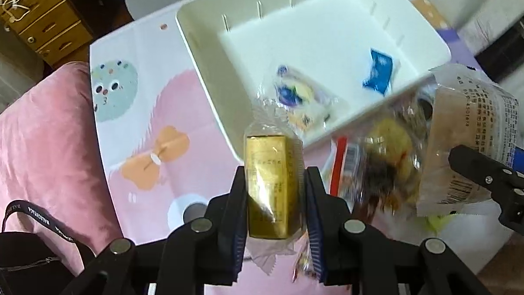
With respect to the picture, does the small yellow snack bar head down or up to reach the white divided tray at (314, 17)?
Up

Suppose the small yellow snack bar doesn't move. Would the white divided tray at (314, 17) have to travel farther from the camera or closer to the camera to reach it?
Closer

With an aperture of 0.009 m, is the gripper too narrow for the small yellow snack bar? True or false?
True

